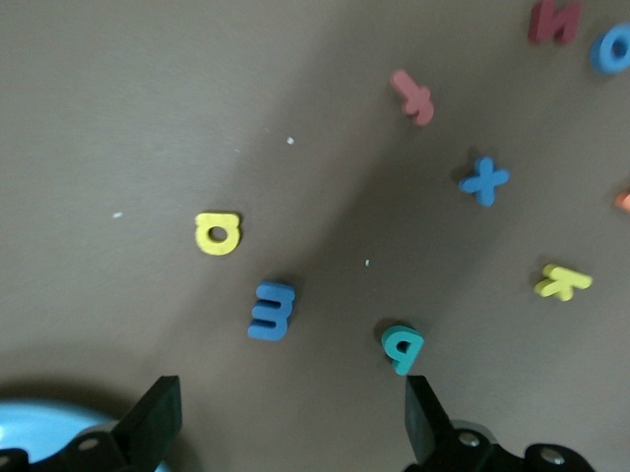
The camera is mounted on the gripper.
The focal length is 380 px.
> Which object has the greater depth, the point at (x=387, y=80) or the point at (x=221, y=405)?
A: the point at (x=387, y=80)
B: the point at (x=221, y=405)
B: the point at (x=221, y=405)
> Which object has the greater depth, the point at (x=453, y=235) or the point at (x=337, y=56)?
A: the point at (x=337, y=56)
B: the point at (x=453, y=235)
B: the point at (x=453, y=235)
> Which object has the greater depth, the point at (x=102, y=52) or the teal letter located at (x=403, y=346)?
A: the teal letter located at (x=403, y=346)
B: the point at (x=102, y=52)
A: the teal letter located at (x=403, y=346)
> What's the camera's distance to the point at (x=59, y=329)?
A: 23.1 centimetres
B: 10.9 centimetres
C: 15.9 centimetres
A: 23.1 centimetres
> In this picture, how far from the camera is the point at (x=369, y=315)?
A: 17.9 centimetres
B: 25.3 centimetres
B: 25.3 centimetres
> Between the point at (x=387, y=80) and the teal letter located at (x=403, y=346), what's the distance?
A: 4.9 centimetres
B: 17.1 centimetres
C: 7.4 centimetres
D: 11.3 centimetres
B: 17.1 centimetres
